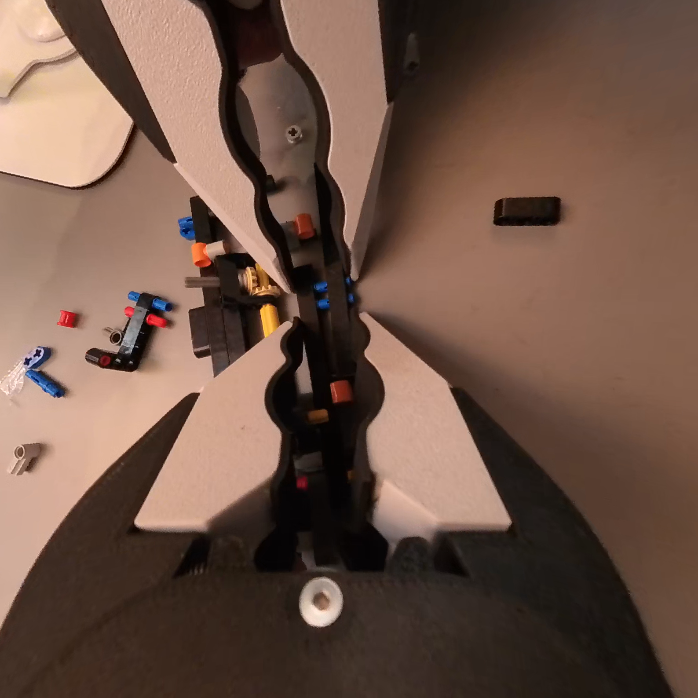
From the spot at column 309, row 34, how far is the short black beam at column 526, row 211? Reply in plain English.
The spot at column 309, row 34 and the short black beam at column 526, row 211 sit about 9.7 cm from each other.
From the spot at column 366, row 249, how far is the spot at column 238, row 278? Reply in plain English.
The spot at column 366, row 249 and the spot at column 238, row 278 sit about 5.8 cm from each other.
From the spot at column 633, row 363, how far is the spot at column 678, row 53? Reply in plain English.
The spot at column 633, row 363 and the spot at column 678, row 53 sit about 12.3 cm from each other.
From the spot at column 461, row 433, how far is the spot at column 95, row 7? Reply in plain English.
The spot at column 461, row 433 and the spot at column 95, row 7 sit about 13.7 cm from each other.
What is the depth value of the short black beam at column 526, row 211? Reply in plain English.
The picture puts the short black beam at column 526, row 211 at a depth of 14.3 cm.
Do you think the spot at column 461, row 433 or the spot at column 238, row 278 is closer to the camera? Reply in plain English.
The spot at column 461, row 433 and the spot at column 238, row 278 differ in depth, and the closer of them is the spot at column 461, row 433.
